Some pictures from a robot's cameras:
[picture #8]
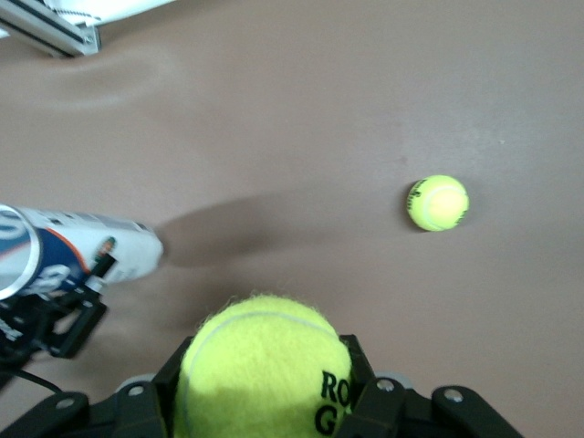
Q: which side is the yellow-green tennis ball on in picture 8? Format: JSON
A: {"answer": "right"}
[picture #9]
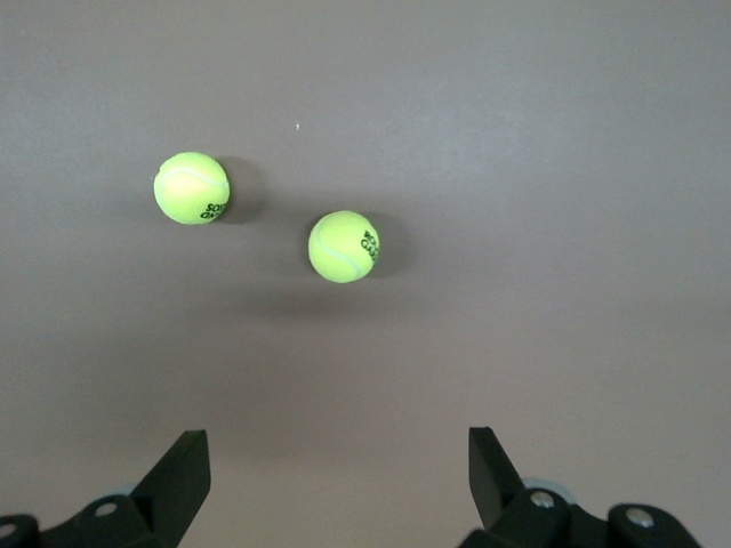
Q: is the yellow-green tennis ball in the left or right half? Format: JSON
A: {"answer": "left"}
